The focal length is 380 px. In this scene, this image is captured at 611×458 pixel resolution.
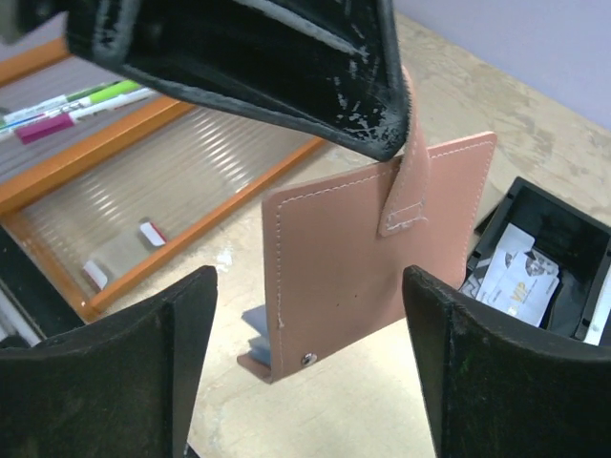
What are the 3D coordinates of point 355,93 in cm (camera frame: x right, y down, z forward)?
(1.2, -3.7, 9.9)

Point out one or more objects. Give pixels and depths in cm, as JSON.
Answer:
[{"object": "snap stud", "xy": [305, 359], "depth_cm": 14.3}]

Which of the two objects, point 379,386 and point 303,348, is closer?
point 303,348

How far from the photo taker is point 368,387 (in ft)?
1.23

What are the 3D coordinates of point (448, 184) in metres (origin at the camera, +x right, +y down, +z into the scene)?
(0.053, -0.019, 0.146)

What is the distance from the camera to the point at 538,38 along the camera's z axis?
1.872 ft

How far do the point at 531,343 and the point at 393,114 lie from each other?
6.7 cm

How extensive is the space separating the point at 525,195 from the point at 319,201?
0.39 meters

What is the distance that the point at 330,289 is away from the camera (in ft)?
0.44

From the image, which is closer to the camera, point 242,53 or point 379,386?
point 242,53

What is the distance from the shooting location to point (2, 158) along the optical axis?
29.4 cm

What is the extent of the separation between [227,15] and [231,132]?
1.496 ft

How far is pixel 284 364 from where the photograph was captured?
0.14 metres

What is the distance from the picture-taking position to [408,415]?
0.37 metres

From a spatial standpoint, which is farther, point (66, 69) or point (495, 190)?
point (495, 190)

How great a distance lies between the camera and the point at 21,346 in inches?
14.42

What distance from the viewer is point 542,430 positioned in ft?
0.21

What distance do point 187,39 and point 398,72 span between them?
5.2cm
